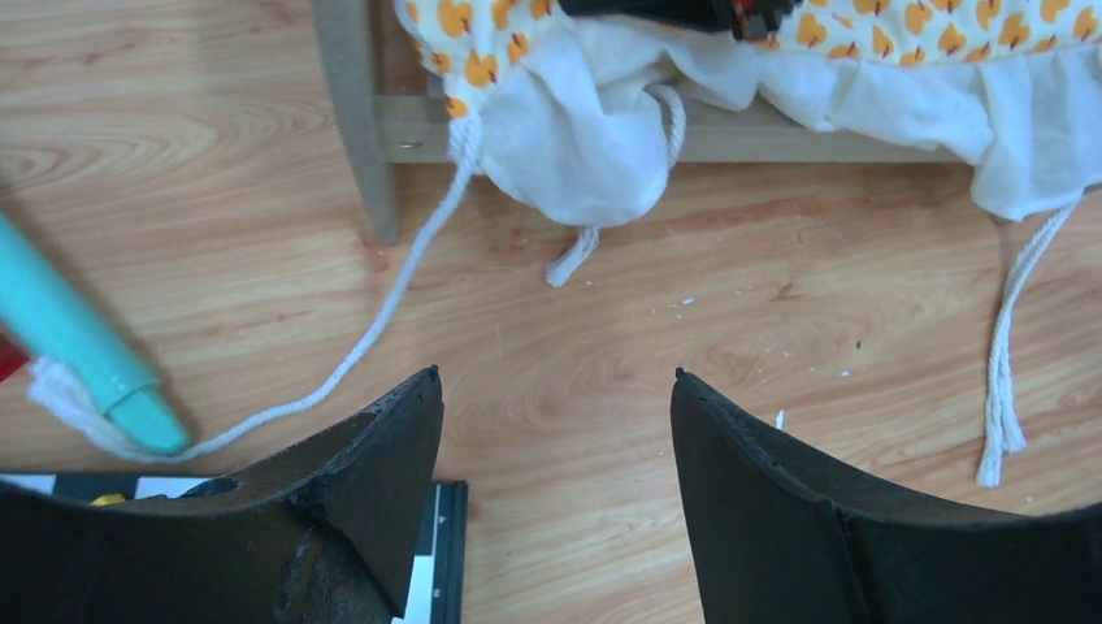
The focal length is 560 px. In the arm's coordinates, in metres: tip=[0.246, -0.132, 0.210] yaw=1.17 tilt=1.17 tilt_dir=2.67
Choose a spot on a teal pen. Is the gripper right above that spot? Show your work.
Teal pen: at (59, 328)
Going straight down, the gripper lands at: (498, 433)
Error right in the image ≈ -0.227 m
Error up in the image ≈ 0.044 m
Image right, in the arm's axes = (cos(yaw), sin(yaw)) = (cos(1.17), sin(1.17)) = (0.390, 0.921)
Image up, in the arm's axes = (-sin(yaw), cos(yaw)) = (-0.921, 0.390)
Move = error right · image right + error up · image up = -0.227 · (0.390, 0.921) + 0.044 · (-0.921, 0.390) = (-0.129, -0.192) m
Goal = tip + move = (0.246, -0.132) + (-0.129, -0.192) = (0.117, -0.324) m
Distance to move = √((-0.129)² + (-0.192)²) = 0.231 m
Lined up (within 0.02 m)? 0.231 ≥ 0.02, so no
